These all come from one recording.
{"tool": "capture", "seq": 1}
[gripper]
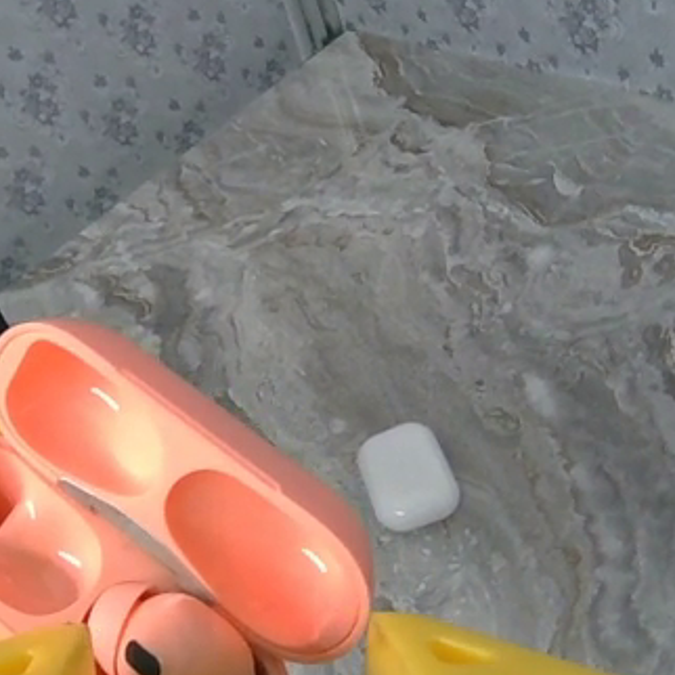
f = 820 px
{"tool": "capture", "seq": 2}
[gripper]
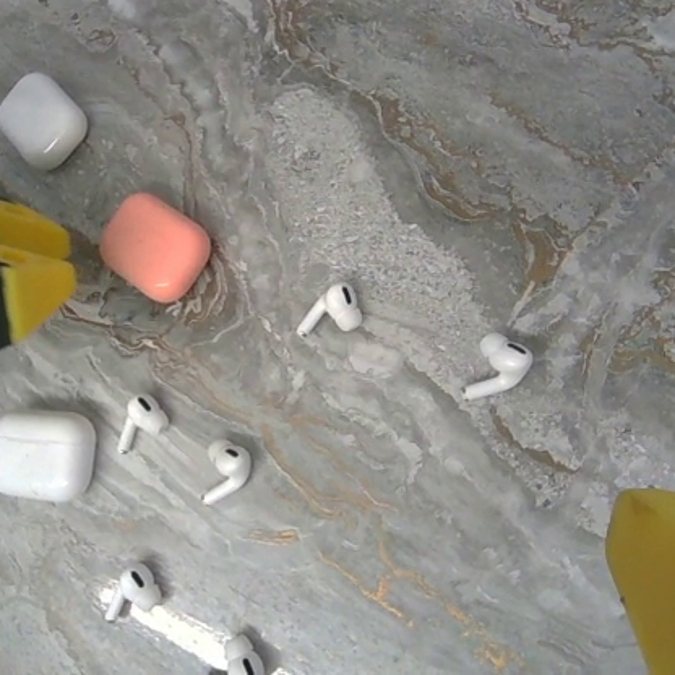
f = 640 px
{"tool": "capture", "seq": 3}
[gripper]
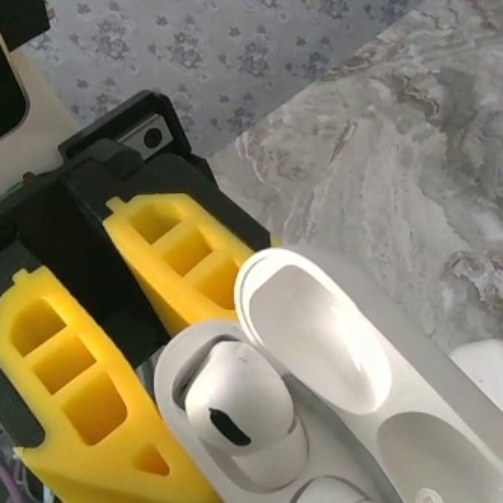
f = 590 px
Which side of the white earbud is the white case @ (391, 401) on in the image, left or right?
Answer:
right
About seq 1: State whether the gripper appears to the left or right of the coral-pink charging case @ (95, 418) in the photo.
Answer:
right
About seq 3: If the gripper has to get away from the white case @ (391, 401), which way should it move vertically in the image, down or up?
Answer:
down
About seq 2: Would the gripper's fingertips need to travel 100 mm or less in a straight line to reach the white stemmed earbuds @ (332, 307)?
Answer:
nope
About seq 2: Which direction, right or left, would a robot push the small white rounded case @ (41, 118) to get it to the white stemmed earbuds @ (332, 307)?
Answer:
right
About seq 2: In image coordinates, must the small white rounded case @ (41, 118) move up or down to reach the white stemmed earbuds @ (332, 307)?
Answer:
down
